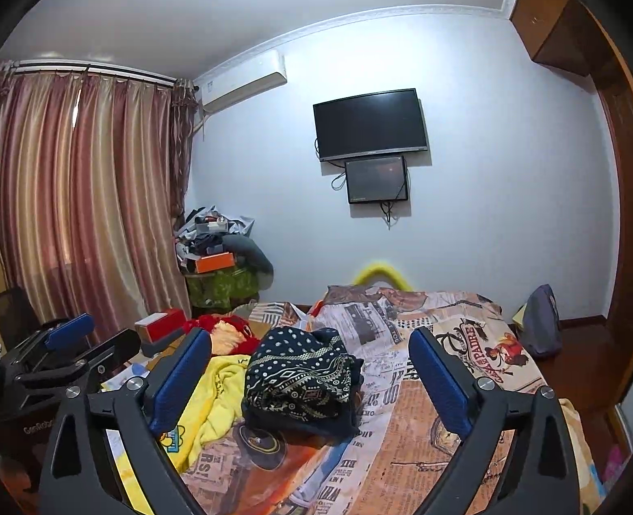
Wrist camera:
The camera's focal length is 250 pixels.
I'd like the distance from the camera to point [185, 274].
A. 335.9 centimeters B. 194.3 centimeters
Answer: B
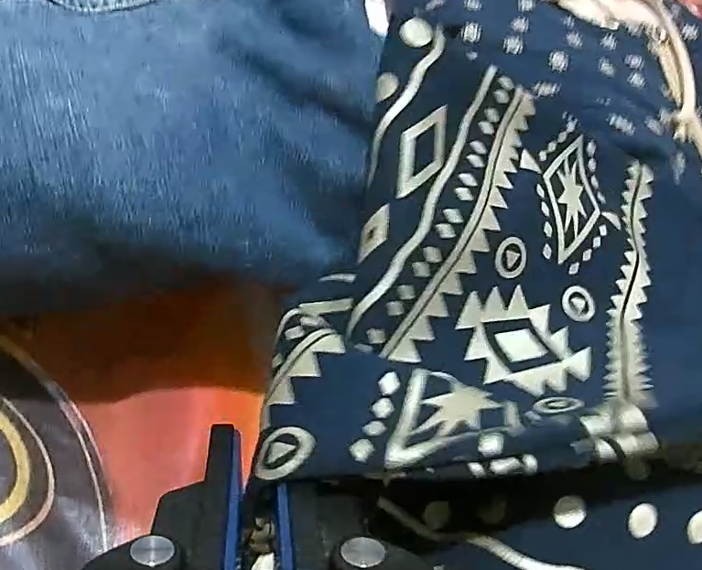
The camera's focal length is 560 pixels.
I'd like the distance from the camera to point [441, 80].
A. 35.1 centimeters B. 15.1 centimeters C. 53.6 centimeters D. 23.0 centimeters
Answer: B
